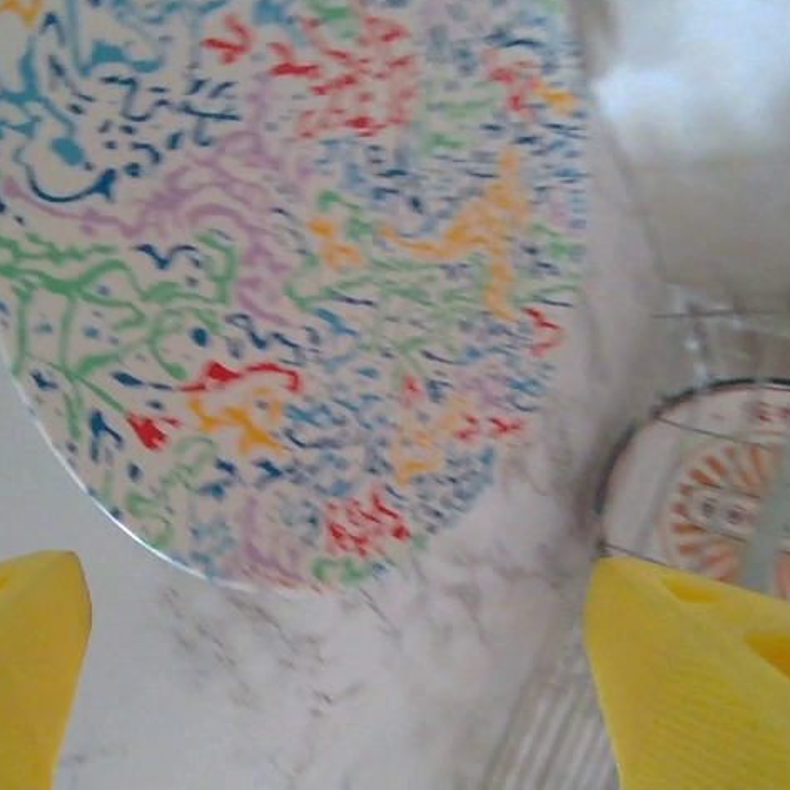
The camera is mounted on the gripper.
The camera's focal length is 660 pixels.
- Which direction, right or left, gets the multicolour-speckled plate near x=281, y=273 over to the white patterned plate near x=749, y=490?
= right
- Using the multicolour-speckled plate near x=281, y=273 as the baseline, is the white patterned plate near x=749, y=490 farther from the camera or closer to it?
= farther
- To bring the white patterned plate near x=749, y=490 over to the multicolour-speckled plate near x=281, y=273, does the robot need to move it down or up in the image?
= up
